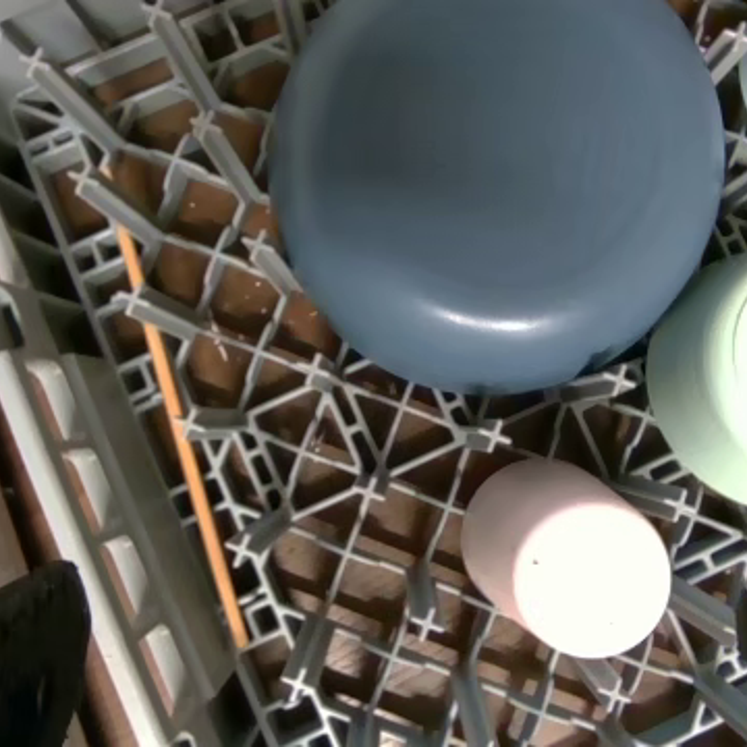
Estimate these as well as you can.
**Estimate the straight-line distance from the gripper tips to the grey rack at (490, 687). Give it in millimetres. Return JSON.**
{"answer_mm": 271}

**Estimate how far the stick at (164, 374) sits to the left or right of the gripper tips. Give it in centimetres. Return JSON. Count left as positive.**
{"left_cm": 11.7}

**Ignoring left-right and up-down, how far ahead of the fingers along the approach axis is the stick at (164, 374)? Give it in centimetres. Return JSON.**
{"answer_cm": 22.1}

